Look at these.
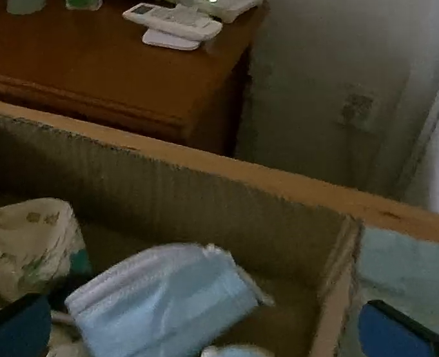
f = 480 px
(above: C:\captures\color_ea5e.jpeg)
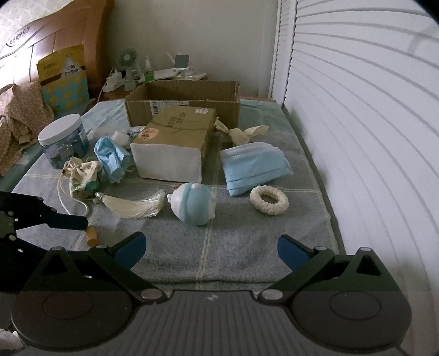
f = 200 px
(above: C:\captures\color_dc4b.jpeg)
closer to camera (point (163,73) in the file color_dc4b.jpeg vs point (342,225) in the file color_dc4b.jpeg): Point (342,225) in the file color_dc4b.jpeg
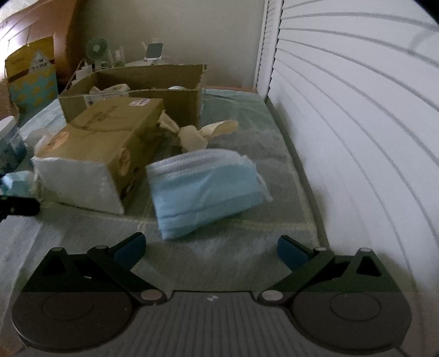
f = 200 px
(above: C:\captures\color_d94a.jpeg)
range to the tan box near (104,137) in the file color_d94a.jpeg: 15 centimeters
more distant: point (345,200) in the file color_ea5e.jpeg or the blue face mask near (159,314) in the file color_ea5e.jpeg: Point (345,200) in the file color_ea5e.jpeg
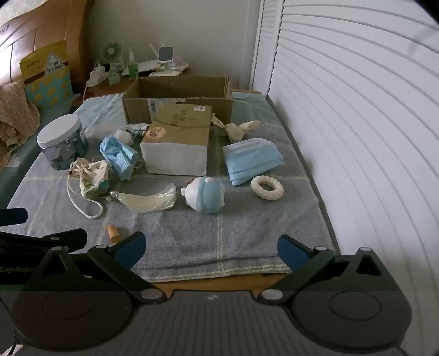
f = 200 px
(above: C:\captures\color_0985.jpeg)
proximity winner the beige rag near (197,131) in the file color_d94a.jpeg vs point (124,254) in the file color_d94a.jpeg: Point (124,254) in the file color_d94a.jpeg
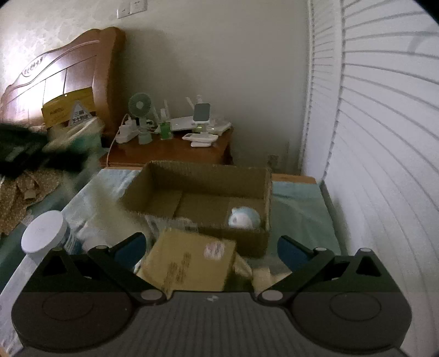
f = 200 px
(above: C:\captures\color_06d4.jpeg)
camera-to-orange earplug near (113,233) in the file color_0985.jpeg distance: 22 centimeters
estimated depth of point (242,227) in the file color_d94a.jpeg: 17 centimeters
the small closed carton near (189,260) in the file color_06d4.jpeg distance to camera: 21 centimeters
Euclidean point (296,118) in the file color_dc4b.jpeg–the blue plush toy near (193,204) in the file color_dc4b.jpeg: 37 centimeters
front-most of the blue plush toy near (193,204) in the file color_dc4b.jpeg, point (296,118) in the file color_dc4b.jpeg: The blue plush toy near (193,204) in the file color_dc4b.jpeg
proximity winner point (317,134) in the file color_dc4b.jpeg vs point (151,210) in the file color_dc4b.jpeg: Point (151,210) in the file color_dc4b.jpeg
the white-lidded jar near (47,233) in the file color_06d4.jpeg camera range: 23 centimeters
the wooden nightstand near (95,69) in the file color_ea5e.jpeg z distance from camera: 54 centimeters
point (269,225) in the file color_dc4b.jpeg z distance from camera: 22 centimeters
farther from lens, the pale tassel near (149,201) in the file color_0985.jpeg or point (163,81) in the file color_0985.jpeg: Point (163,81) in the file color_0985.jpeg
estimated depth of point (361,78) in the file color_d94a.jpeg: 12 centimeters
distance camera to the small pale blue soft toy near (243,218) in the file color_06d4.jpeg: 27 centimeters
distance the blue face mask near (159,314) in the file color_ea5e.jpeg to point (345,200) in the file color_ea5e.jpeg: 18 centimeters
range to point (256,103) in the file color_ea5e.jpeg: 93 centimeters
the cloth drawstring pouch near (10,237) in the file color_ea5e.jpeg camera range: 24 centimeters
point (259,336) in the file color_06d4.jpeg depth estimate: 4 centimeters
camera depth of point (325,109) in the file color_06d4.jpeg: 52 centimeters
